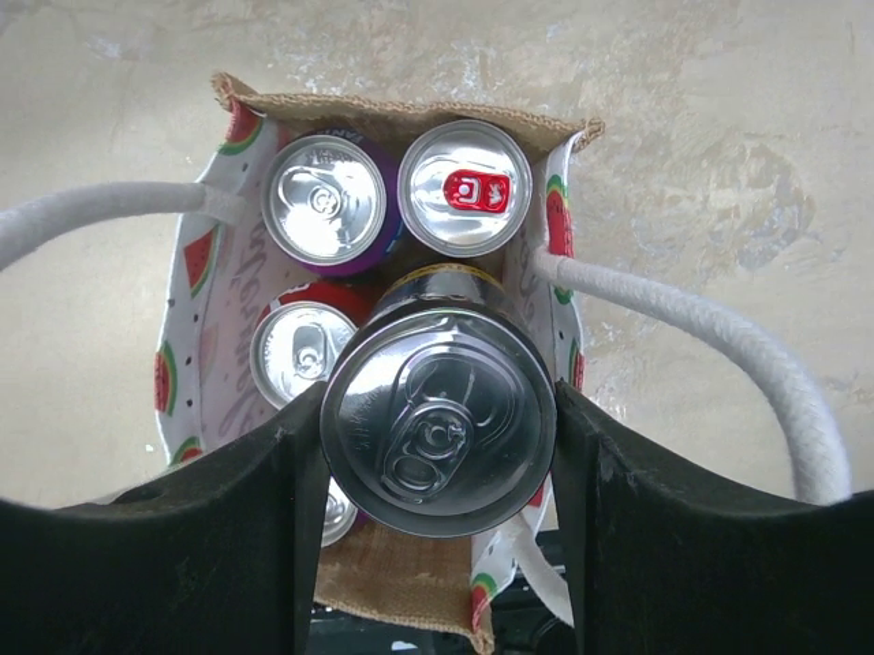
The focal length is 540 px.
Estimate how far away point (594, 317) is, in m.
0.35
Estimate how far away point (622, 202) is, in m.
0.33
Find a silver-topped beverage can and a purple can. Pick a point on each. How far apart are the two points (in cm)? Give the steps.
Silver-topped beverage can: at (466, 187), depth ≈ 19.9 cm
Purple can: at (332, 217), depth ≈ 22.5 cm
Gap in the image plane ≈ 5.5 cm
Depth gap = 22.5 - 19.9 = 2.6 cm
Distance = sqrt(gap in the image plane^2 + depth gap^2) = sqrt(5.5^2 + 2.6^2) = 6.1 cm
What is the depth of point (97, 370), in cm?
36.5
